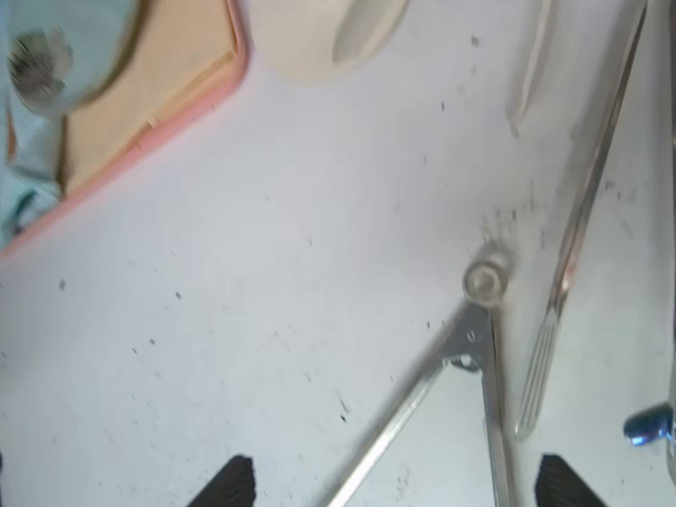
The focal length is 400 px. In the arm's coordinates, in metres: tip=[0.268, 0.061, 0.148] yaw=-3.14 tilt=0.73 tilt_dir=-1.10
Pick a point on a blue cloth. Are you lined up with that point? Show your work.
Blue cloth: at (15, 186)
Spot straight below the gripper: (486, 390)
Offset right in the image ≈ -0.395 m
Offset up in the image ≈ 0.141 m
Image right, in the arm's axes = (cos(yaw), sin(yaw)) = (cos(-3.14), sin(-3.14)) = (-1.000, -0.002)
Image up, in the arm's axes = (-sin(yaw), cos(yaw)) = (0.002, -1.000)
Move = offset right × image right + offset up × image up = -0.395 × (-1.000, -0.002) + 0.141 × (0.002, -1.000) = (0.395, -0.140) m
New position = tip + move = (0.268, 0.061) + (0.395, -0.140) = (0.663, -0.079) m
Length of the move = √(0.395² + (-0.140)²) = 0.419 m
Lined up (within 0.02 m)? 0.419 ≥ 0.02, so no
